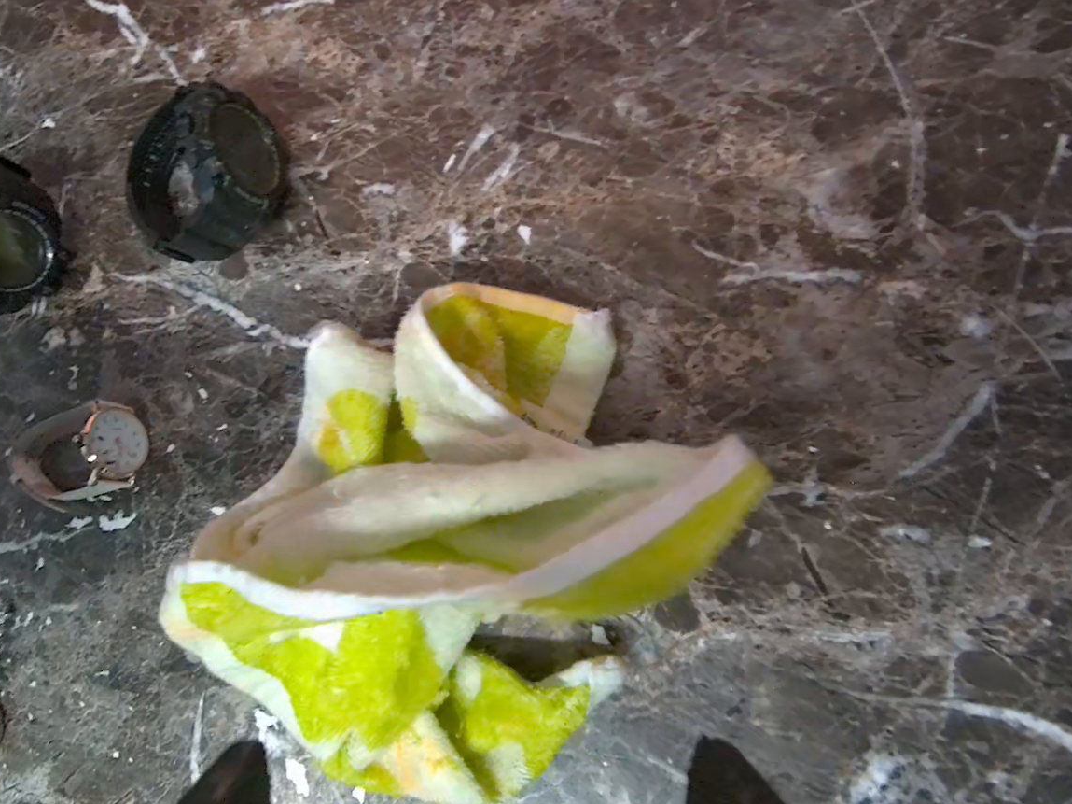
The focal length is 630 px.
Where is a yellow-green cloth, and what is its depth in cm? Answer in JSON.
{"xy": [445, 509], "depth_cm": 19.0}
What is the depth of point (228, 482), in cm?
29.0
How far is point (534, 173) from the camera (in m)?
0.27
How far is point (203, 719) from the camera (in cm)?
27.6
